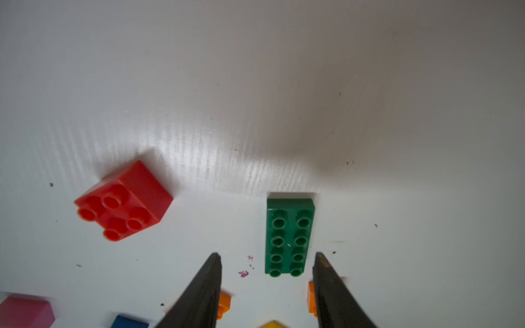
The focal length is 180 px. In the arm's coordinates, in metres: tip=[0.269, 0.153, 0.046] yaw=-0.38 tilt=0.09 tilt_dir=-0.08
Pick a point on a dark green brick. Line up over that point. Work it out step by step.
Dark green brick: at (289, 236)
Where the gripper would land: (261, 209)
Error right in the image ≈ 0.019 m
Error up in the image ≈ -0.013 m
Image right, in the arm's axes = (cos(yaw), sin(yaw)) = (cos(-0.38), sin(-0.38)) = (0.929, -0.371)
Image up, in the arm's axes = (-sin(yaw), cos(yaw)) = (0.371, 0.929)
Move = error right * image right + error up * image up = 0.019 * (0.929, -0.371) + (-0.013) * (0.371, 0.929) = (0.013, -0.019) m
New position = tip + move = (0.269, 0.153) + (0.013, -0.019) = (0.282, 0.134) m
Length of the move = sqrt(0.013^2 + (-0.019)^2) = 0.023 m
Lined up already (within 0.02 m)? 0.023 >= 0.02, so no
